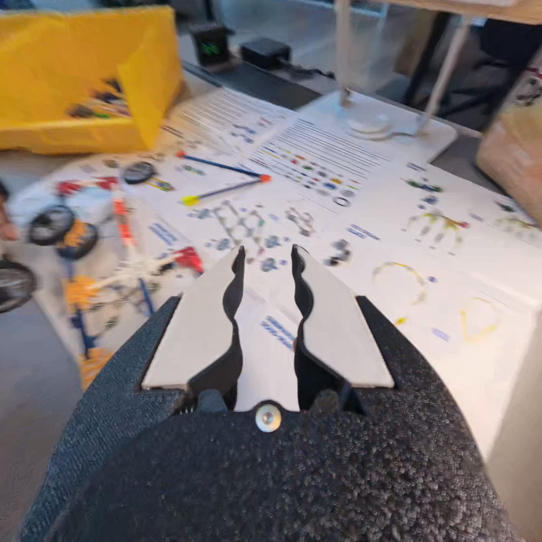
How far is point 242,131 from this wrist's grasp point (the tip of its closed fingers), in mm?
307

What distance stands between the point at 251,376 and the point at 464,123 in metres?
2.12

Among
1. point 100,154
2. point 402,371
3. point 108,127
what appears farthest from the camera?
point 100,154

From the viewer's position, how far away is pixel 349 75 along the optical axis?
2003 millimetres

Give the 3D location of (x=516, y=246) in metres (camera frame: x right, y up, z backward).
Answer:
(0.253, 0.025, -0.235)

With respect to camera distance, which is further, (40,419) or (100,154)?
(100,154)

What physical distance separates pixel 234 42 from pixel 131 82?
3.27 metres

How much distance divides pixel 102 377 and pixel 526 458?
0.25 metres

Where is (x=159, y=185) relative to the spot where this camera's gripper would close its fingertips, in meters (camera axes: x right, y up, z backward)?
(-0.152, 0.103, -0.159)

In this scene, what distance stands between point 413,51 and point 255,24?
2264 millimetres

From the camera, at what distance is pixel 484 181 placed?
28.7cm

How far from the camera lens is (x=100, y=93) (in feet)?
1.47

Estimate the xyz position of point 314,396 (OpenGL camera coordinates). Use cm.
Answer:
(3.3, -9.7, -17.5)

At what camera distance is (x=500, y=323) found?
0.20 metres

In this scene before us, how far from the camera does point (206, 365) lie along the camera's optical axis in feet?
0.22

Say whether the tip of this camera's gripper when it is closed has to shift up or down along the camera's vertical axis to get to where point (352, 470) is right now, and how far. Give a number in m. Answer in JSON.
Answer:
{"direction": "down", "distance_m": 0.053}

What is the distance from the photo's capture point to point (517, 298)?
0.678 feet

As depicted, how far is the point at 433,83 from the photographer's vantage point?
184.6cm

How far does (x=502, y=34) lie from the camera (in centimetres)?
117.9

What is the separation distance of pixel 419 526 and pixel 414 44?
9.026 feet

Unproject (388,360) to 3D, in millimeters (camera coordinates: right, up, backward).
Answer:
(35, -27, -69)

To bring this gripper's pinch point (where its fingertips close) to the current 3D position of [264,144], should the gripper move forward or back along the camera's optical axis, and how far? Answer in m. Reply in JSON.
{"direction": "forward", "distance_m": 0.197}

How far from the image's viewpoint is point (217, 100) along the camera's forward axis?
0.42 m

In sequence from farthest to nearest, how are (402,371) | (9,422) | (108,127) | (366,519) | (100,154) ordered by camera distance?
1. (100,154)
2. (108,127)
3. (9,422)
4. (402,371)
5. (366,519)

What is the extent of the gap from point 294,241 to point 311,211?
1.97 inches

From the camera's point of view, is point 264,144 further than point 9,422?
Yes
